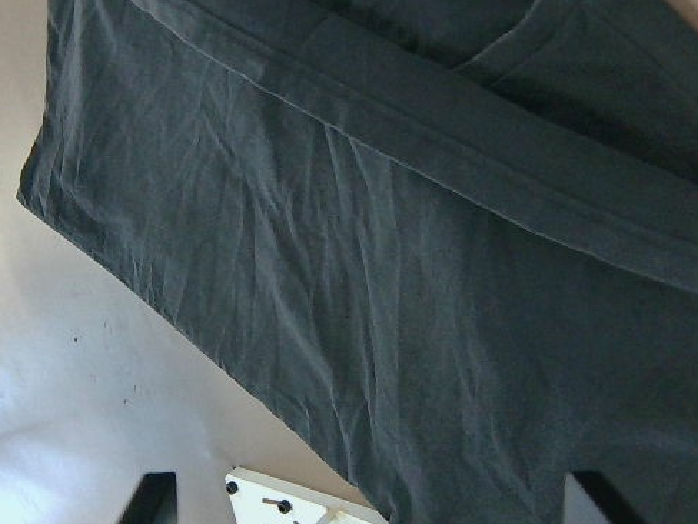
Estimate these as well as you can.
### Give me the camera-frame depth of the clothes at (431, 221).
0.346 m

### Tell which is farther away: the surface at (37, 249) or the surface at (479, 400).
the surface at (37, 249)

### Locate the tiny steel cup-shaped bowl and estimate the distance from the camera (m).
tiny steel cup-shaped bowl not found

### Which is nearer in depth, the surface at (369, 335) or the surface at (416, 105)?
the surface at (416, 105)

